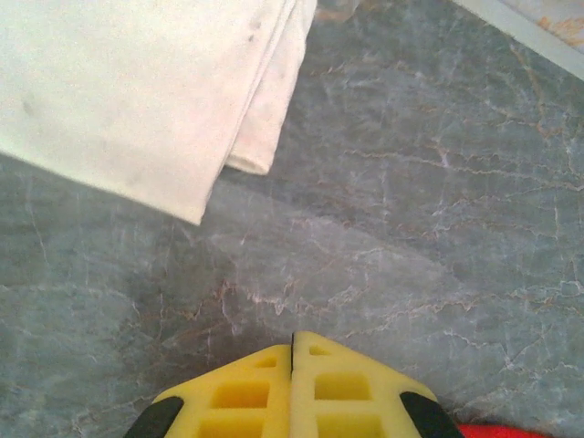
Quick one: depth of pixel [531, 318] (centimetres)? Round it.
24 cm
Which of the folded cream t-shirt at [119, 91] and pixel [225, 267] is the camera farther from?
pixel [225, 267]
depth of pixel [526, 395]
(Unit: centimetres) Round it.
24 cm
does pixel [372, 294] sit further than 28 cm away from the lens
no
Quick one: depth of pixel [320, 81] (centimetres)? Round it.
20 cm
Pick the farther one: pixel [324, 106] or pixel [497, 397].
pixel [497, 397]
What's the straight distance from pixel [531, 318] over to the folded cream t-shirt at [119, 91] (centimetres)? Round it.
29 cm
